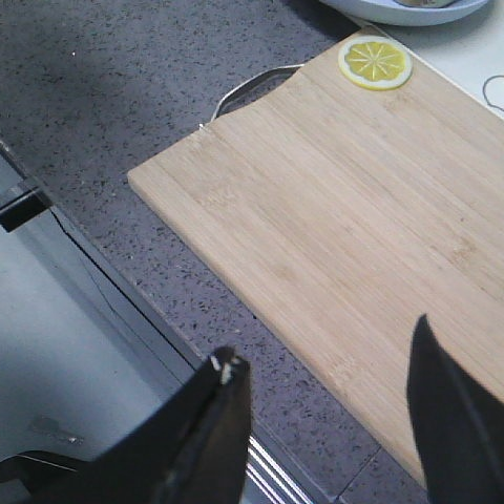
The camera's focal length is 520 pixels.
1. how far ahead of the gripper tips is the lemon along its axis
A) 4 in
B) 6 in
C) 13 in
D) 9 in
C
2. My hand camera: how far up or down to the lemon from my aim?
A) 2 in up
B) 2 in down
A
